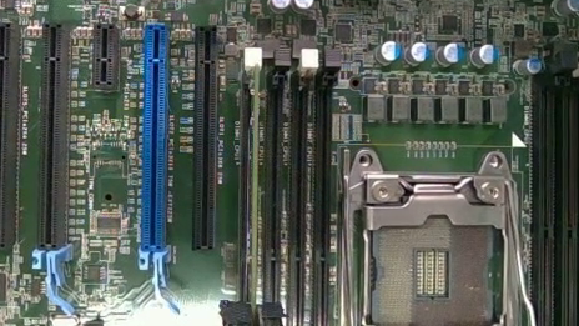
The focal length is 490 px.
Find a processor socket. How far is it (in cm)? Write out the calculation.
Location: (433, 265)
Edge pixels: (342, 272), (523, 272)
Size in pixels = 523 - 342 = 181 px
True size ≈ 7.7 cm
Distance from the camera = focal length * true size / size in pixels = 490 * 7.7 / 181 = 20.8 cm
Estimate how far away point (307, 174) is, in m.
0.205
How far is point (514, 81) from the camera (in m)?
0.210
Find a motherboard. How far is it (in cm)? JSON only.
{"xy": [181, 128], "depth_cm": 20.5}
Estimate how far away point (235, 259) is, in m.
0.205
